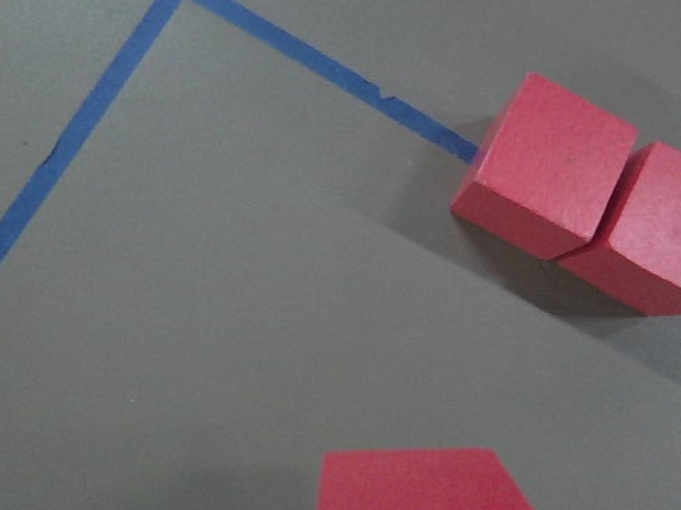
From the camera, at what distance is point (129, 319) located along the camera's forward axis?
27.4cm

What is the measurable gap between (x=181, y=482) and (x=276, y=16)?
8.11 inches

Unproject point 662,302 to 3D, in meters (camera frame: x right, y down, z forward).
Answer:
(0.132, 0.020, 0.260)

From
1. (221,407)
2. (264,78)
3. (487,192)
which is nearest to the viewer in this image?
(487,192)

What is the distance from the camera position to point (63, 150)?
283 mm

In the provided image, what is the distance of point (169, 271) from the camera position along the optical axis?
0.278 meters

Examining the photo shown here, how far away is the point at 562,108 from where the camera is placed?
9.70 inches

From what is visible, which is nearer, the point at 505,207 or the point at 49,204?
the point at 505,207

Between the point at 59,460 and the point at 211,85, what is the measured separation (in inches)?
6.61

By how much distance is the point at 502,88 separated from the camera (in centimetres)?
29.8

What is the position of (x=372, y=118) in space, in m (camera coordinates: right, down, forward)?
(0.015, -0.062, 0.293)

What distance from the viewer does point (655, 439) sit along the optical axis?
0.909 ft

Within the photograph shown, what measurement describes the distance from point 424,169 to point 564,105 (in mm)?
68

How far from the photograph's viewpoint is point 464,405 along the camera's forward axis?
275 millimetres

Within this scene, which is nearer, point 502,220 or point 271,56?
point 502,220

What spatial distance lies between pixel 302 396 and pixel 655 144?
0.570 feet

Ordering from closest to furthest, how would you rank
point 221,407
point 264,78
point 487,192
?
point 487,192 → point 221,407 → point 264,78

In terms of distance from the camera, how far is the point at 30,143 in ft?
0.927

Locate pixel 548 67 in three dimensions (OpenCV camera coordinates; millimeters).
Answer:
(98, -88, 301)

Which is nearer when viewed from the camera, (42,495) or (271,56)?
(42,495)

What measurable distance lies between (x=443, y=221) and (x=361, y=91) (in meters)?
0.070

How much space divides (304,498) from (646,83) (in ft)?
0.806

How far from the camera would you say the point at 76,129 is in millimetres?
284
